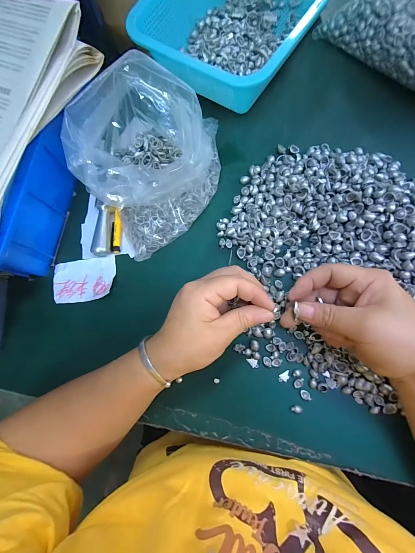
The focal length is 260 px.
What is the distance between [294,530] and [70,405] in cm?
19.8

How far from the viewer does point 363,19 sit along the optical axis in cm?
32.2

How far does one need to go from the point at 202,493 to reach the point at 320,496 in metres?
0.10

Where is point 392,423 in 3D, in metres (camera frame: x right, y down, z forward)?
(0.177, 0.141, 0.253)

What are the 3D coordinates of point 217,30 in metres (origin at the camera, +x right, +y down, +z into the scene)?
(0.014, -0.347, 0.372)

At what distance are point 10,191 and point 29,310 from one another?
0.16 m

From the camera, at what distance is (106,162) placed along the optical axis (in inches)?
12.15

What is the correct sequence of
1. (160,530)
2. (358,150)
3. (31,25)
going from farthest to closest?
(358,150)
(31,25)
(160,530)

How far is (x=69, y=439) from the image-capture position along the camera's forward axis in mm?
224

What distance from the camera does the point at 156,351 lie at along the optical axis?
0.22 meters

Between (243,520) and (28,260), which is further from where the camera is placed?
(28,260)

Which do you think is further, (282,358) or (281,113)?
(281,113)

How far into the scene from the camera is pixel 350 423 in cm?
25.9

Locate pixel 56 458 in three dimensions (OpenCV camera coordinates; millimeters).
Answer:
(-125, 152, 220)

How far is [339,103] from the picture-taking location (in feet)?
1.16

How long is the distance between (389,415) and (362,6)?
0.47 m

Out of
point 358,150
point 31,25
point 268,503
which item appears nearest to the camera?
point 268,503

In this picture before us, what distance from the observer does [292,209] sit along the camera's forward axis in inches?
12.06

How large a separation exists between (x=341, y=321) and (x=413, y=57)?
0.32m

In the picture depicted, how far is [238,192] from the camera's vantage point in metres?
0.33

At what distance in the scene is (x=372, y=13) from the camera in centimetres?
31.4

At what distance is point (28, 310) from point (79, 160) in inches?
7.80

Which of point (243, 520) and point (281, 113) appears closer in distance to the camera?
point (243, 520)
